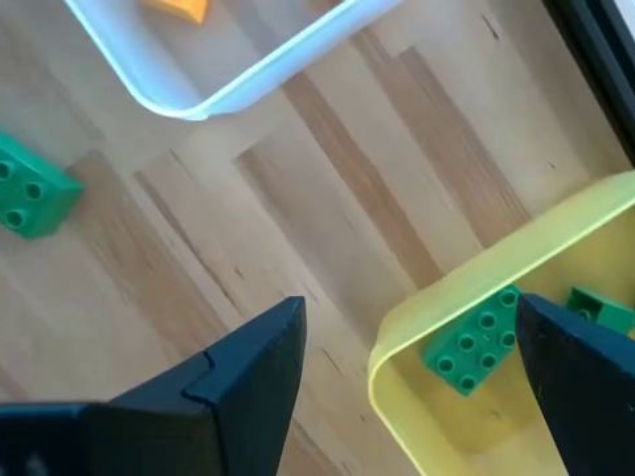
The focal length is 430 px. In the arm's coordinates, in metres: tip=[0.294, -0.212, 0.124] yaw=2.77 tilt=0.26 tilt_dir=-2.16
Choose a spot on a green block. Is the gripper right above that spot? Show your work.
Green block: pixel (3, 172)
Going straight down, the gripper lands at: (380, 245)
Error right in the image ≈ -0.180 m
Error up in the image ≈ 0.039 m
Image right, in the arm's axes = (cos(yaw), sin(yaw)) = (cos(2.77), sin(2.77)) = (-0.932, 0.363)
Image up, in the arm's axes = (-sin(yaw), cos(yaw)) = (-0.363, -0.932)
Move = error right × image right + error up × image up = -0.180 × (-0.932, 0.363) + 0.039 × (-0.363, -0.932) = (0.154, -0.102) m
New position = tip + move = (0.294, -0.212) + (0.154, -0.102) = (0.448, -0.314) m
Distance to move = √(0.154² + (-0.102)²) = 0.185 m
Lined up (within 0.02 m)? 0.185 ≥ 0.02, so no
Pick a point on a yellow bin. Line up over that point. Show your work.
Yellow bin: pixel (506, 413)
Going straight down, the gripper lands at: (380, 245)
Error right in the image ≈ 0.077 m
Error up in the image ≈ -0.104 m
Image right, in the arm's axes = (cos(yaw), sin(yaw)) = (cos(2.77), sin(2.77)) = (-0.932, 0.363)
Image up, in the arm's axes = (-sin(yaw), cos(yaw)) = (-0.363, -0.932)
Move = error right × image right + error up × image up = 0.077 × (-0.932, 0.363) + (-0.104) × (-0.363, -0.932) = (-0.034, 0.125) m
New position = tip + move = (0.294, -0.212) + (-0.034, 0.125) = (0.260, -0.087) m
Distance to move = √((-0.034)² + 0.125²) = 0.130 m
Lined up before moving (within 0.02 m)? 0.130 ≥ 0.02, so no
